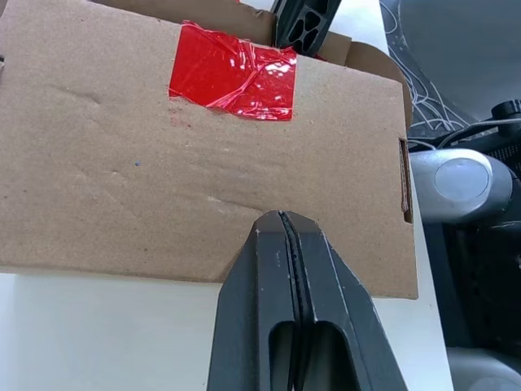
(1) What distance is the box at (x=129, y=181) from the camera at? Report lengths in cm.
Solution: 10 centimeters.
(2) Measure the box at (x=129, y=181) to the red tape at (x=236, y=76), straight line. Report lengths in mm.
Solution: 52 millimeters.
